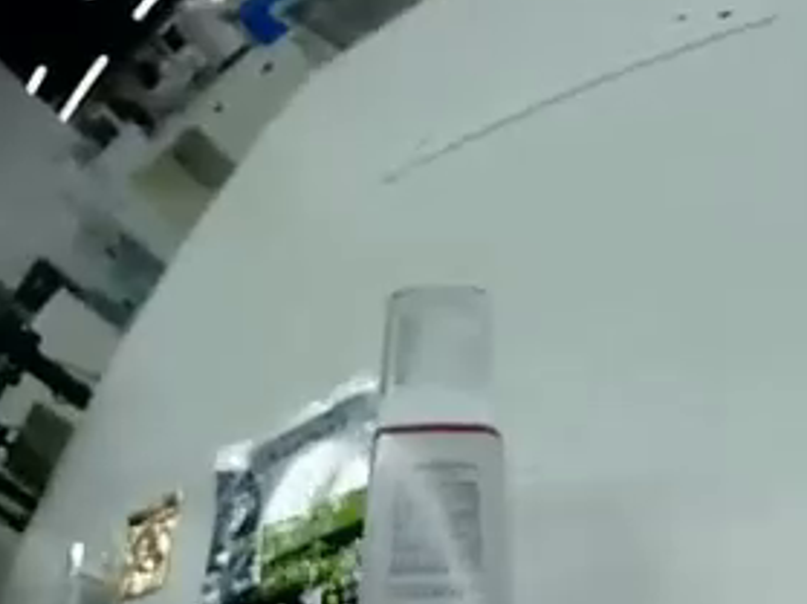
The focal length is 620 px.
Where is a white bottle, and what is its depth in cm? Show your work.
Pixel: (438, 556)
Edge pixels: (363, 566), (510, 566)
Apparent span = 510 - 363 = 147 px
True span ≈ 2.7 cm
Depth = focal length · true span / apparent span = 620 · 2.7 / 147 = 11.4 cm
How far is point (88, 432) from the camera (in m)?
0.582
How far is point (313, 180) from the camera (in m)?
0.547
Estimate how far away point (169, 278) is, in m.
0.716
